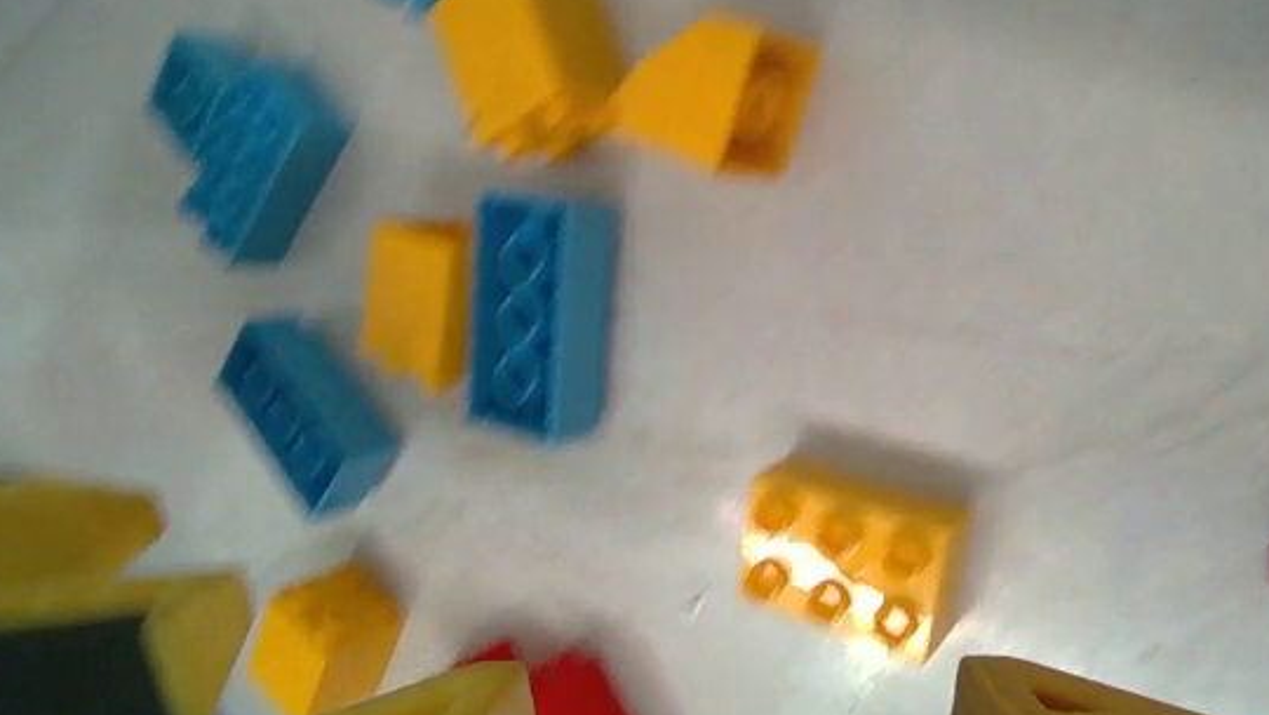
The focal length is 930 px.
Query: To reach the blue brick at <304, 405>, does the blue lego at <544, 252> need to go left or right, judging by the image?
1. right
2. left
Result: 2
Query: Within the camera frame, is the blue brick at <304, 405> situated up or down from the blue lego at <544, 252>?
1. up
2. down
Result: 2
Query: Quick check: is the blue brick at <304, 405> too wide for fingers that open to 0.09 metres?
1. Yes
2. No
Result: 2
Query: Please say whether the blue lego at <544, 252> is too wide for gripper fingers that open to 0.056 metres.
1. Yes
2. No
Result: 2
